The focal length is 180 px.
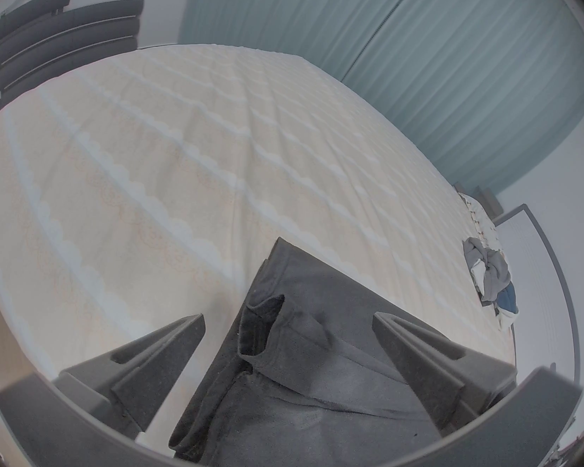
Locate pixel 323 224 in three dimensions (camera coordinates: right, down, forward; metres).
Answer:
(0.037, -0.010, 0.215)

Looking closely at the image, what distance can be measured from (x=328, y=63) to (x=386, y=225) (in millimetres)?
1429

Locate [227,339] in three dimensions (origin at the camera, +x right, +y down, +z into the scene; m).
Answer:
(-0.045, 0.075, 0.115)

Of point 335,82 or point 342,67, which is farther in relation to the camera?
point 342,67

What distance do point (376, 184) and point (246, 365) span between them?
0.355m

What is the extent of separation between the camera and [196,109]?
8.13 inches

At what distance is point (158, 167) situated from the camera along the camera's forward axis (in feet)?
0.476

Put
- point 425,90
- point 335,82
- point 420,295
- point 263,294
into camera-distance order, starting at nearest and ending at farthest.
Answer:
point 263,294 → point 420,295 → point 335,82 → point 425,90

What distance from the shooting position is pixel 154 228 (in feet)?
0.404

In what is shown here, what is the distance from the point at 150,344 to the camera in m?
0.055

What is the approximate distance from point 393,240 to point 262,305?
0.772ft

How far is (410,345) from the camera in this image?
0.196 feet

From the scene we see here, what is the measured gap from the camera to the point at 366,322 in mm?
164

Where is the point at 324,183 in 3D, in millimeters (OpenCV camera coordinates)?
(46, -70, 252)

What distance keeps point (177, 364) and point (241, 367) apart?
0.055 m

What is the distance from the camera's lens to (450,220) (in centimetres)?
55.2

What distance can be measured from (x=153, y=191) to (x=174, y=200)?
2.1 centimetres

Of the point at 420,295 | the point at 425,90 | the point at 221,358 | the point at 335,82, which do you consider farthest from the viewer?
the point at 425,90

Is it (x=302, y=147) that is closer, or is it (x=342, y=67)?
(x=302, y=147)

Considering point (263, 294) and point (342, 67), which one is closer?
point (263, 294)

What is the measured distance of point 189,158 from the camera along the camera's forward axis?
0.550ft

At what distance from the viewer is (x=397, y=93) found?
1.007m

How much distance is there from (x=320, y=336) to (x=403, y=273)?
180mm
